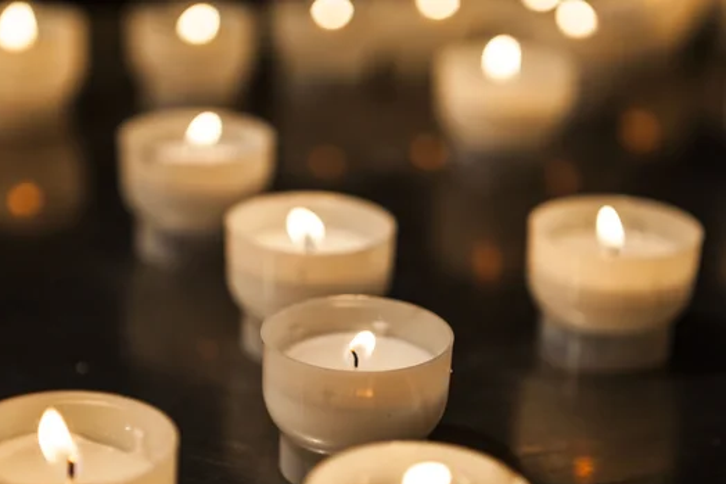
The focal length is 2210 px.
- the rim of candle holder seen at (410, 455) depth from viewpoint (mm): 539
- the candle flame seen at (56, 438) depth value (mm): 542
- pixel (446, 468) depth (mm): 537
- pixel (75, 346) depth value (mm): 675
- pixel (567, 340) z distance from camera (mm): 676
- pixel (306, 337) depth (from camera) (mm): 625
